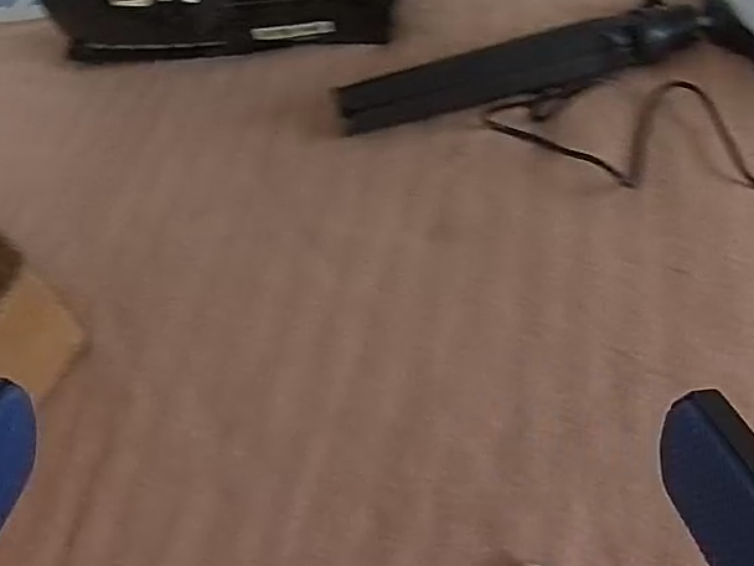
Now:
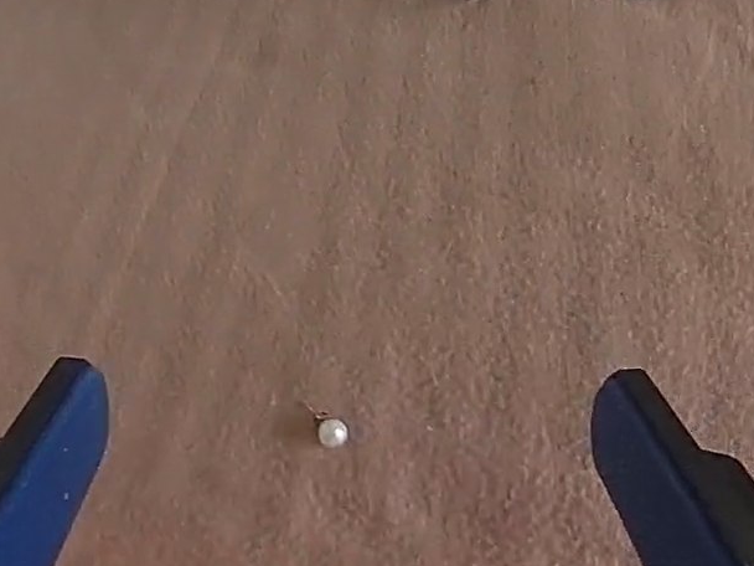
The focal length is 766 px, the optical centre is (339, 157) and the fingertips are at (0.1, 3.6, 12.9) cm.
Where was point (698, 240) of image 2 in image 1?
out of view
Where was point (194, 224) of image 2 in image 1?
[393, 389]
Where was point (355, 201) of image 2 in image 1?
[539, 376]
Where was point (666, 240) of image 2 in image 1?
out of view
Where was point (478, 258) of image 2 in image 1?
[644, 429]
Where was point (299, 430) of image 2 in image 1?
out of view
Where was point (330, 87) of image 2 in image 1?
[508, 267]
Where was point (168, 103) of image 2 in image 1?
[353, 268]
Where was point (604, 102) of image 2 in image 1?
[741, 291]
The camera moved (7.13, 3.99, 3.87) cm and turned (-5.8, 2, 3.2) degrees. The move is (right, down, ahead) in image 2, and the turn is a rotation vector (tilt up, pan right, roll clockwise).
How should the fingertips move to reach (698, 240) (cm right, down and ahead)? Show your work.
Match in image 1: out of view, so can't triangulate
Depth by eye ≈ 23.2 cm
Right of the camera ≈ 11.9 cm
Down from the camera ≈ 2.7 cm
Offset = (right, down, depth) - fingertips = (11.9, 2.7, 23.2) - (0.1, 3.6, 12.9) = (11.8, -0.9, 10.3) cm
Between the fingers? no
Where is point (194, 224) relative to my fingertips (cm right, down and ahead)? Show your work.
Match in image 1: (393, 389)
Lens distortion: small
With the camera's turn undone = (393, 389) rotated by (5.8, -2, -3.2) degrees = (376, 304)
Parallax in x = 376 - 194 = 182 px
Pixels from centre = 376 - 339 = 37 px
Depth = (focal length * move right - pixels from centre * move ahead) / parallax = (766 * 7.13 - 37 * 3.87) / 182 = (5461.58 - 143.19) / 182 = 5318.39 / 182 = 29.2 cm
Right of the camera = (x - centre x) * depth / focal length = (194 - 339) * 29.2 / 766 = -5.5 cm
Down from the camera = (y - centre y) * depth / focal length = (224 - 157) * 29.2 / 766 = 2.6 cm
Offset = (right, down, depth) - fingertips = (-5.5, 2.6, 29.2) - (0.1, 3.6, 12.9) = (-5.6, -1.0, 16.3) cm
Between the fingers? no
